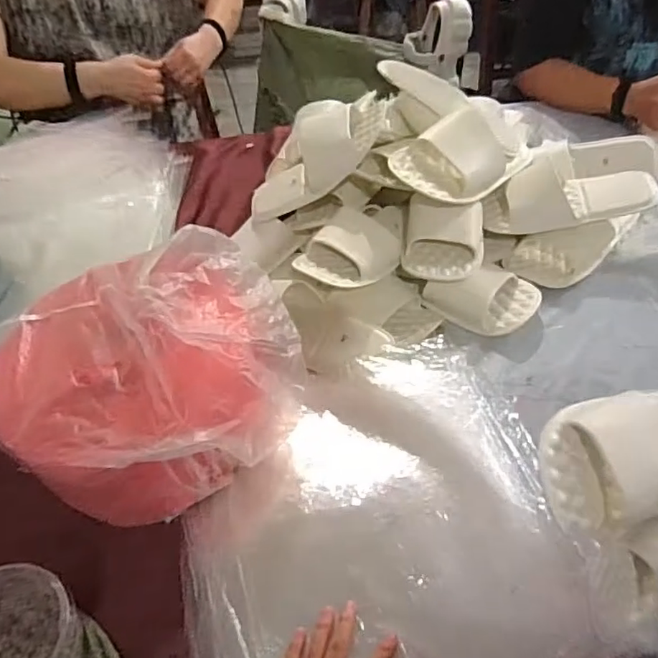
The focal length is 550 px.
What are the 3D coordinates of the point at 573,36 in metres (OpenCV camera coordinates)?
(0.452, -0.529, 1.037)

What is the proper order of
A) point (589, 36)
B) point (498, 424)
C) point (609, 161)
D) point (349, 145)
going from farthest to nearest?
1. point (589, 36)
2. point (609, 161)
3. point (349, 145)
4. point (498, 424)

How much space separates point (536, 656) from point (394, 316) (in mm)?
404

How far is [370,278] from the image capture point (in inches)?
26.43

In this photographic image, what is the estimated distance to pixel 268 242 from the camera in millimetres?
791

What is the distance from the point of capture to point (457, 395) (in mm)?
599

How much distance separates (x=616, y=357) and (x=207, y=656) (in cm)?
55.7

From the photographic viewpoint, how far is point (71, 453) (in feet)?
1.583

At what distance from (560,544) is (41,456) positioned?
47.6 centimetres

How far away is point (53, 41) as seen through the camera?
1.101 meters

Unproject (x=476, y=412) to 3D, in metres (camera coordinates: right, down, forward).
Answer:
(0.163, 0.095, 0.587)

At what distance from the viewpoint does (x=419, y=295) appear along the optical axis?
28.71 inches

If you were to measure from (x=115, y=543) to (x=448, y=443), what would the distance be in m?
0.391

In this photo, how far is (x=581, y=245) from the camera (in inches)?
29.58

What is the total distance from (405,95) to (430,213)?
0.159 m

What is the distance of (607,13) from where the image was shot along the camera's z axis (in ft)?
3.249

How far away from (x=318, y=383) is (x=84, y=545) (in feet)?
1.027

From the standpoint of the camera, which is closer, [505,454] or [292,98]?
[505,454]

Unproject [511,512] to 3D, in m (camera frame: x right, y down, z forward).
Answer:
(0.179, 0.181, 0.512)

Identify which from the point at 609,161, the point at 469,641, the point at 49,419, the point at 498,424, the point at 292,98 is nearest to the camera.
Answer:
the point at 469,641

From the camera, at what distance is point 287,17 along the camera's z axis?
131.9 cm

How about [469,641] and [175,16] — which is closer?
[469,641]
